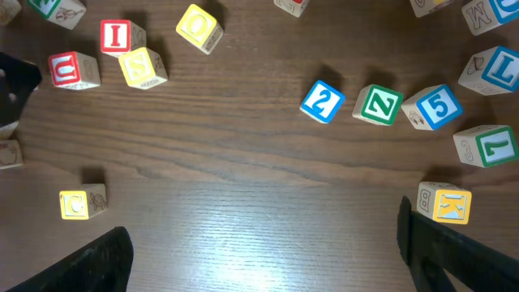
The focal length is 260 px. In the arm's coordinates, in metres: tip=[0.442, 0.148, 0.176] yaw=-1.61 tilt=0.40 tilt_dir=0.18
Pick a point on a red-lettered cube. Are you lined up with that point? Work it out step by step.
Red-lettered cube: pixel (123, 36)
Spot straight below the gripper: (273, 171)
Offset right in the image ~ -0.141 m
Offset up in the image ~ 0.132 m
Image right, in the arm's axes = (cos(yaw), sin(yaw)) = (cos(-1.61), sin(-1.61)) = (-0.039, -0.999)
Image up, in the arm's axes = (-sin(yaw), cos(yaw)) = (0.999, -0.039)
Move = offset right * image right + offset up * image up = -0.141 * (-0.039, -0.999) + 0.132 * (0.999, -0.039) = (0.137, 0.136) m
Goal = tip + move = (0.442, 0.148) + (0.137, 0.136) = (0.579, 0.284) m
Distance to move = sqrt(0.137**2 + 0.136**2) = 0.193 m
Lined up (within 0.02 m)? 0.193 >= 0.02, so no
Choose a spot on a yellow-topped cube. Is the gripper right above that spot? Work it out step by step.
Yellow-topped cube: pixel (199, 28)
Spot straight below the gripper: (273, 171)
Offset right in the image ~ -0.067 m
Offset up in the image ~ 0.135 m
Image right, in the arm's axes = (cos(yaw), sin(yaw)) = (cos(-1.61), sin(-1.61)) = (-0.039, -0.999)
Image up, in the arm's axes = (-sin(yaw), cos(yaw)) = (0.999, -0.039)
Move = offset right * image right + offset up * image up = -0.067 * (-0.039, -0.999) + 0.135 * (0.999, -0.039) = (0.137, 0.062) m
Goal = tip + move = (0.442, 0.148) + (0.137, 0.062) = (0.579, 0.210) m
Distance to move = sqrt(0.137**2 + 0.062**2) = 0.150 m
Lined up (within 0.02 m)? 0.150 >= 0.02, so no
